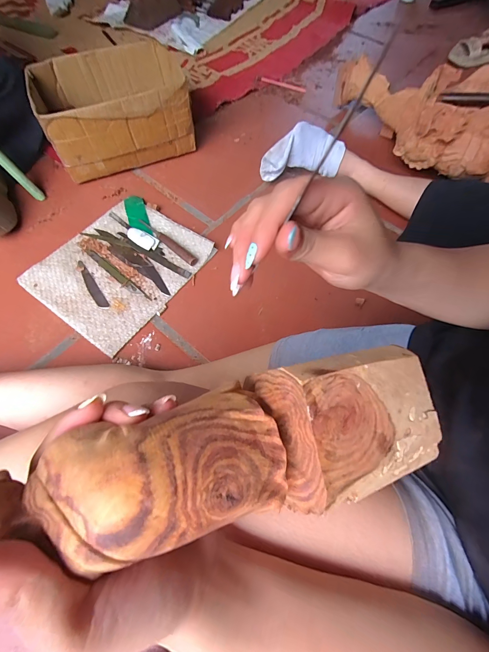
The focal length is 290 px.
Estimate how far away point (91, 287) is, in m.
0.59
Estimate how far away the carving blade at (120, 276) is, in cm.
60.3
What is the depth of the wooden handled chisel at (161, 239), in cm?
63.1
